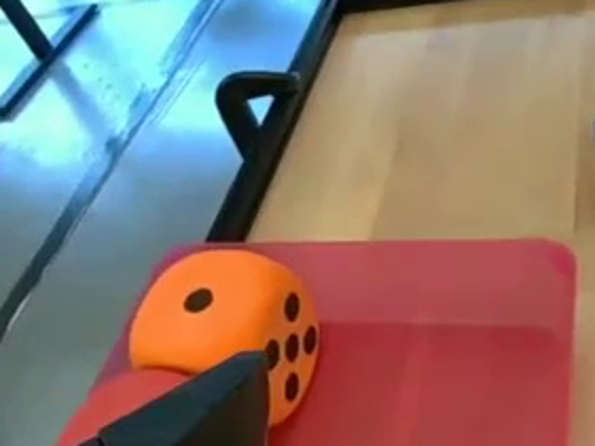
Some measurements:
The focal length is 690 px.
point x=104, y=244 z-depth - 213 cm
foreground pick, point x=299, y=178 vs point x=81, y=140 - Point x=299, y=178
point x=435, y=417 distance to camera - 37 cm
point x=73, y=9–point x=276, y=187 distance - 318 cm
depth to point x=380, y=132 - 59 cm
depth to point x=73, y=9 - 344 cm
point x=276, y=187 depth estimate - 59 cm
